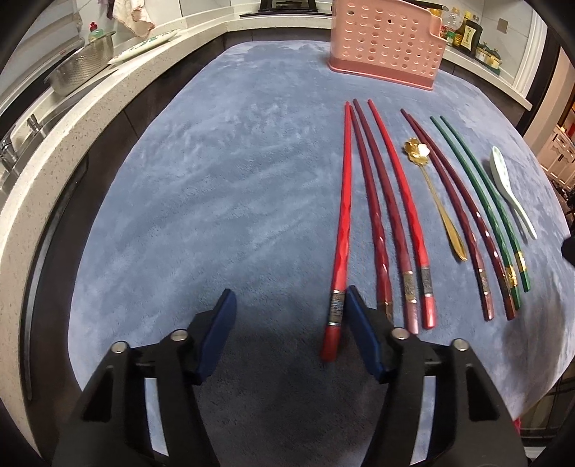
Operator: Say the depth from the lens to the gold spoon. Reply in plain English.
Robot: Roughly 0.151 meters from the viewpoint.
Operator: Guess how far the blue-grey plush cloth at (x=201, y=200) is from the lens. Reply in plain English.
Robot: It's about 0.153 meters away.
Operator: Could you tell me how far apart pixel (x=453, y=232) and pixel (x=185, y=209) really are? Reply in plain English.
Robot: They're about 0.203 meters apart.
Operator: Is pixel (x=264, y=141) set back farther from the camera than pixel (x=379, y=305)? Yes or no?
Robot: yes
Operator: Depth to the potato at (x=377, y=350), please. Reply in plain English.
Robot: I don't see the potato anywhere in the frame.
